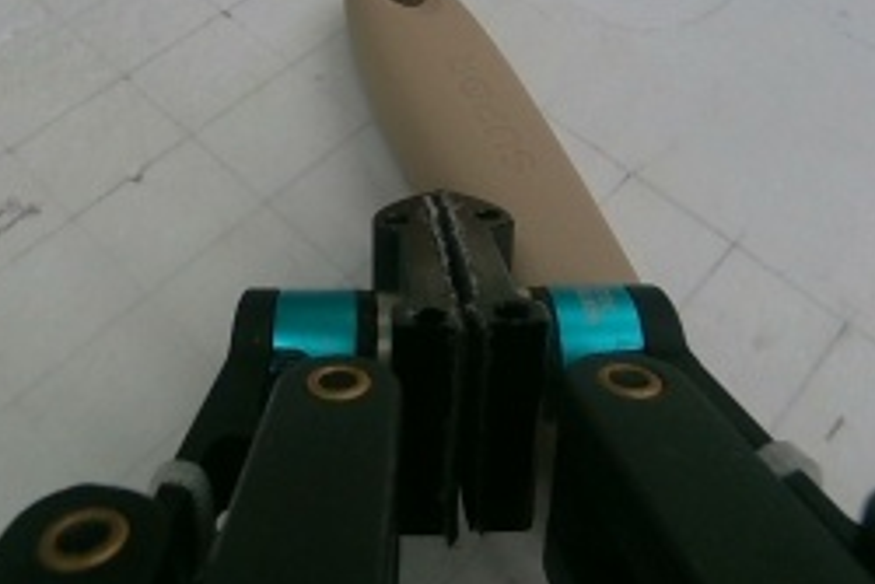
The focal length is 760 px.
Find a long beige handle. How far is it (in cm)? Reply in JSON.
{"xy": [463, 120], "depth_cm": 9.9}
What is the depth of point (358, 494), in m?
0.05
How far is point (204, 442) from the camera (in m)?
0.07
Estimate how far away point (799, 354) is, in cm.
11.1
